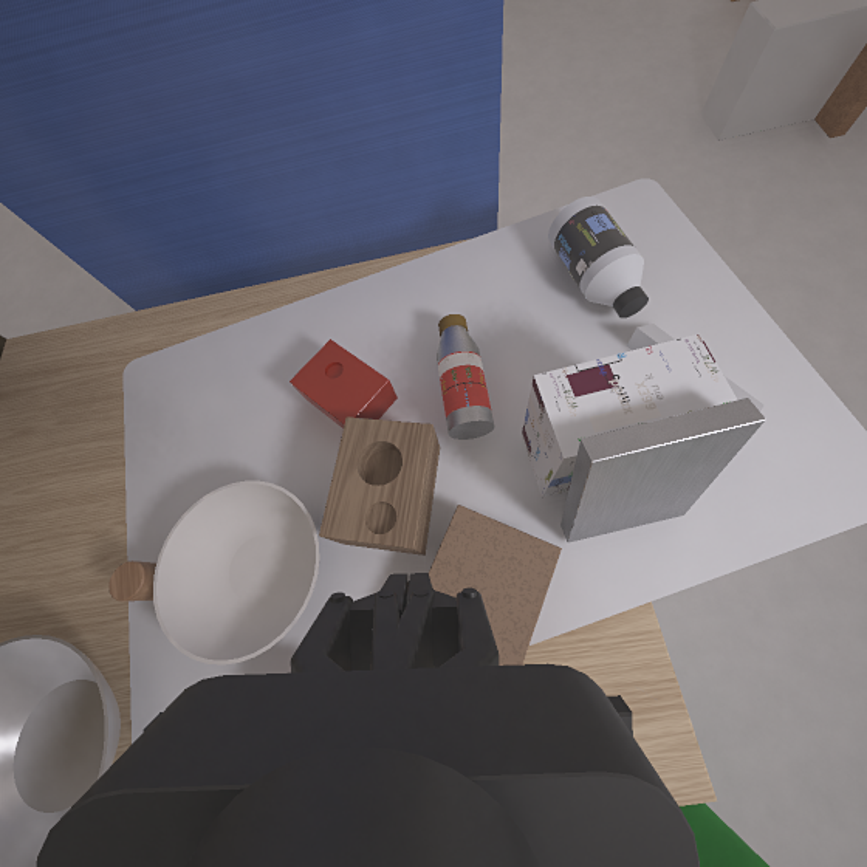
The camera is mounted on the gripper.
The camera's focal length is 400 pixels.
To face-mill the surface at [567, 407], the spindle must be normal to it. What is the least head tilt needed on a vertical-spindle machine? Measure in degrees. Around 0 deg.
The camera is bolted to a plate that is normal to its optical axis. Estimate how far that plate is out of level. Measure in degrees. Around 23 deg.
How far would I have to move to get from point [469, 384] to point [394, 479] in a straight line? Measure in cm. Around 11.2 centimeters.
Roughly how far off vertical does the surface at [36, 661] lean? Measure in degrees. Around 36 deg.
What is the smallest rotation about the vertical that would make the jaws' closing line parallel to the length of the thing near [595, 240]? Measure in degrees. Around 72 deg.
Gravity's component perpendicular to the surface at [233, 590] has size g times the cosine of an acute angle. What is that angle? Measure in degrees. Around 3 deg.
